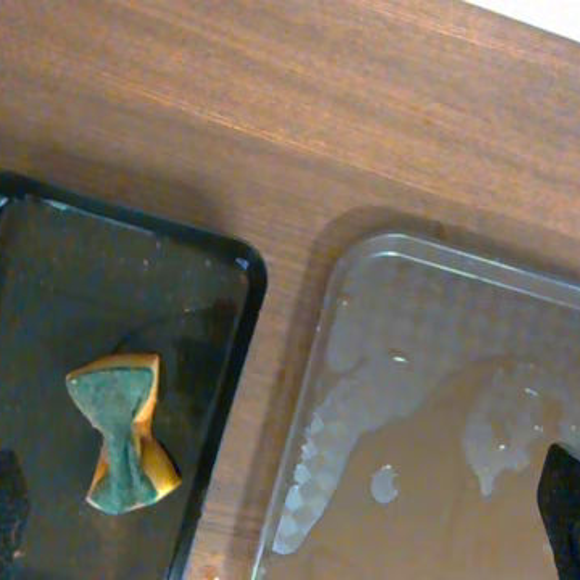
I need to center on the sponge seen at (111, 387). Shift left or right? Left
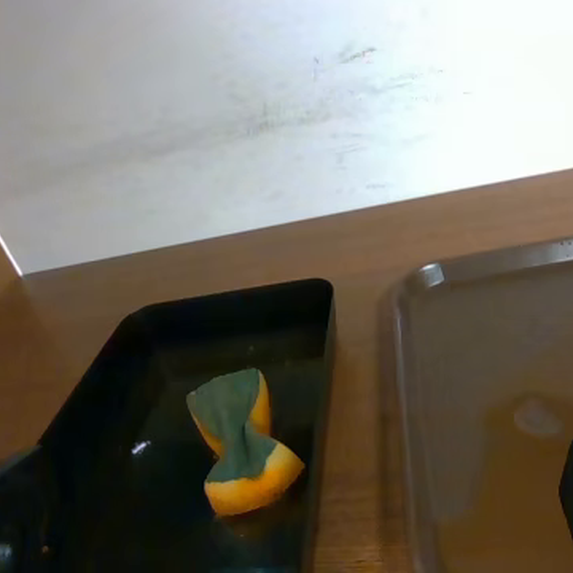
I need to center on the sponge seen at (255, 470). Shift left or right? Left
